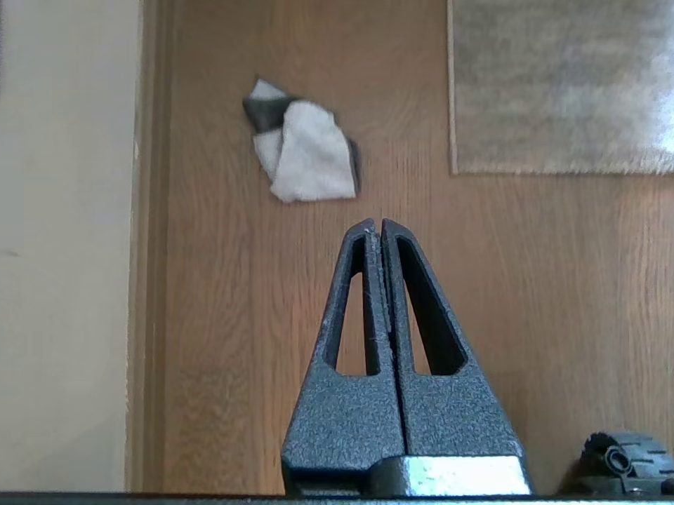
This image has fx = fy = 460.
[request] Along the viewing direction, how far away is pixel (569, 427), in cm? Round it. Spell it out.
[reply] sixty-one centimetres
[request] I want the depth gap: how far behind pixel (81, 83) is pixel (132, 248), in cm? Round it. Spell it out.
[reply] eleven centimetres
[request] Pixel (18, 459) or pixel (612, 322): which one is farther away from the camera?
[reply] pixel (612, 322)
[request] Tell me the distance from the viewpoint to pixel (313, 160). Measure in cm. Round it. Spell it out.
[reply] sixty-one centimetres
